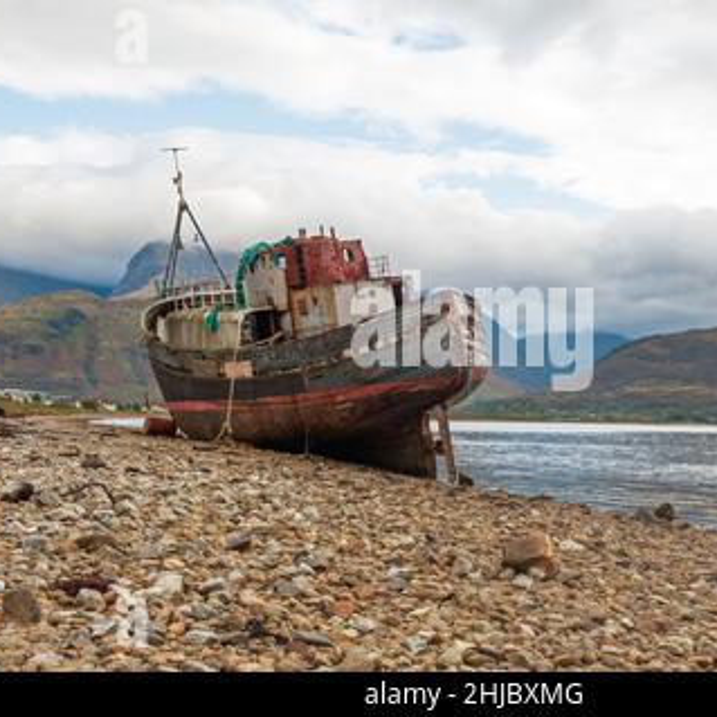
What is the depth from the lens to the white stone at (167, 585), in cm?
1002.3
